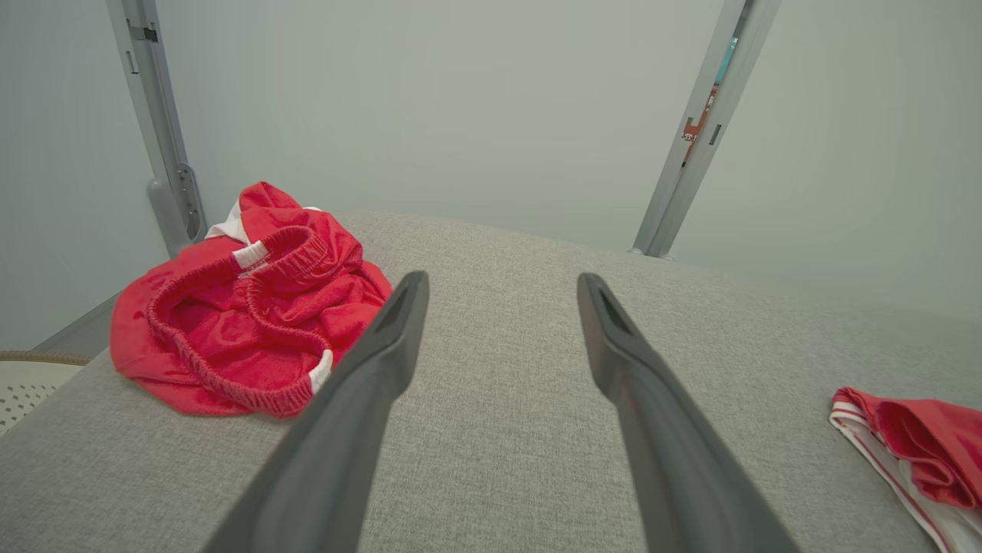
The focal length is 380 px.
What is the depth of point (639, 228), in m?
0.747
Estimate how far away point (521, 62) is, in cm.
62.7
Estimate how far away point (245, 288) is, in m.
0.252
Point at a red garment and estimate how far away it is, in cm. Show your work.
Location: (240, 321)
Opposite edges: (170, 405), (321, 211)
Apparent size = sqrt((321 - 170)^2 + (405 - 211)^2) = 246 px
True size ≈ 15.8 cm
Depth = focal length * true size / apparent size = 380 * 15.8 / 246 = 24.4 cm
